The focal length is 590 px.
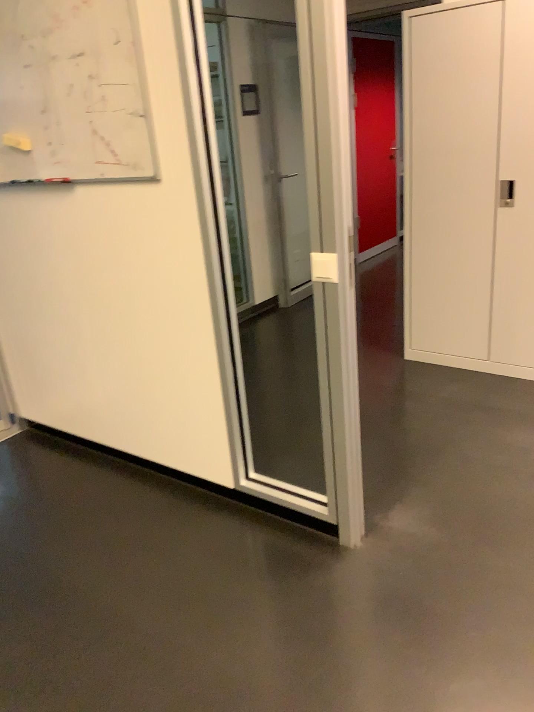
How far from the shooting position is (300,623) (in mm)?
1803

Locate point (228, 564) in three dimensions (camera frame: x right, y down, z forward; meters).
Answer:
(-0.13, 0.76, 2.07)

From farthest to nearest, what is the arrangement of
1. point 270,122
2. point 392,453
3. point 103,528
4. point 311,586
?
point 270,122
point 392,453
point 103,528
point 311,586

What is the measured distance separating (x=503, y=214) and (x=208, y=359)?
1.83 metres

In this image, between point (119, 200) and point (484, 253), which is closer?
point (119, 200)

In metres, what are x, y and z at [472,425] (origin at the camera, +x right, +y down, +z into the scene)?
(0.99, 0.37, 2.83)

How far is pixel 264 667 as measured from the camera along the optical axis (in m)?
1.67

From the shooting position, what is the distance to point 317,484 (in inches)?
94.8

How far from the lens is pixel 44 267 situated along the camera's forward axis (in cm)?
268

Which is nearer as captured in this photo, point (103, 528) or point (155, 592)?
point (155, 592)

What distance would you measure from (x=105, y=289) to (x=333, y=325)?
3.50 ft

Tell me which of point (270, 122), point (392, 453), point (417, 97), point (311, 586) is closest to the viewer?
point (311, 586)

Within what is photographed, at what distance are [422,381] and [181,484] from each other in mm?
1524

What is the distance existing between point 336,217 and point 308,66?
0.41 metres

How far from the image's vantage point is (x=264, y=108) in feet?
14.7

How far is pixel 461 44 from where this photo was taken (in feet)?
9.45

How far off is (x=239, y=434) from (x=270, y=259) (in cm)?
278

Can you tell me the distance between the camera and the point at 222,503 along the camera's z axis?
2.41 meters

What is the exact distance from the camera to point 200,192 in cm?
200

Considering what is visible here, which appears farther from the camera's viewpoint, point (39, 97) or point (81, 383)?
point (81, 383)

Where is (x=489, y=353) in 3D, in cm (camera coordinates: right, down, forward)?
(125, 3, 333)

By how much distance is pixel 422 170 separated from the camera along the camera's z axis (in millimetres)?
3186

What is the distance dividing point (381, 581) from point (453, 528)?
38cm
